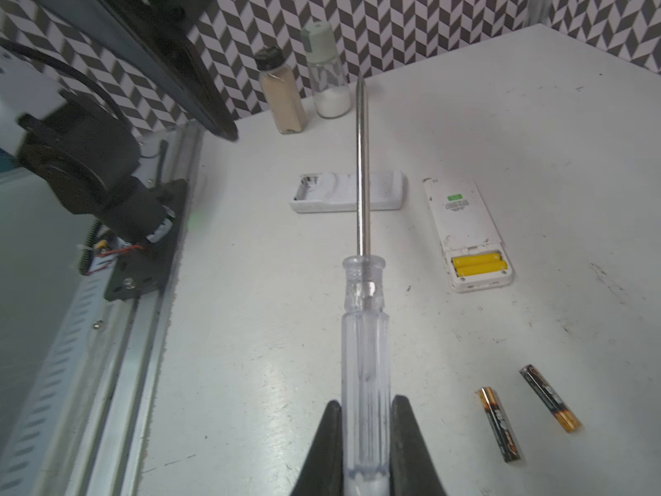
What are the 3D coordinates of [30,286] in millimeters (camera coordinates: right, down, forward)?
(-385, 48, 398)

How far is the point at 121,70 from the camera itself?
0.560 meters

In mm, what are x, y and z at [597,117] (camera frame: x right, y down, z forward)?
(363, -168, 352)

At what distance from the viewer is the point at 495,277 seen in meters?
0.235

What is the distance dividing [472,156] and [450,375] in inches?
10.95

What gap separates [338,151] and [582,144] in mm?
322

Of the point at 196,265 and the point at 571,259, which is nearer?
the point at 571,259

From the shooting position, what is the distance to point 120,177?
1.084ft

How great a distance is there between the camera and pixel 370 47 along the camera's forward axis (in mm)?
577

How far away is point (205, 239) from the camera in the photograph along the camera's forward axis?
1.238 feet

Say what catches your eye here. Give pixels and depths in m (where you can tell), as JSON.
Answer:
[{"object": "white remote", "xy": [467, 219], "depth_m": 0.283}, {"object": "tabletop", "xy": [599, 163], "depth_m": 0.302}, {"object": "screwdriver", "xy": [362, 172]}, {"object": "black cells", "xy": [498, 425], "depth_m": 0.175}, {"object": "yellow cells", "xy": [479, 265], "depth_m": 0.246}]

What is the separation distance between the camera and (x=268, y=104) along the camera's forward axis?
47.0 centimetres

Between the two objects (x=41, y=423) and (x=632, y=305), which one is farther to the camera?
(x=41, y=423)

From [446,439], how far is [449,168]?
0.963 feet

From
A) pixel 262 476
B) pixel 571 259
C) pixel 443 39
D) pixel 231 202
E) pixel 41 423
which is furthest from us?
pixel 443 39

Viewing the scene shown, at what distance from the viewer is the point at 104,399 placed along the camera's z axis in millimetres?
269

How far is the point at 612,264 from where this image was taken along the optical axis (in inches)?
8.84

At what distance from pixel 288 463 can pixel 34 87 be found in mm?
379
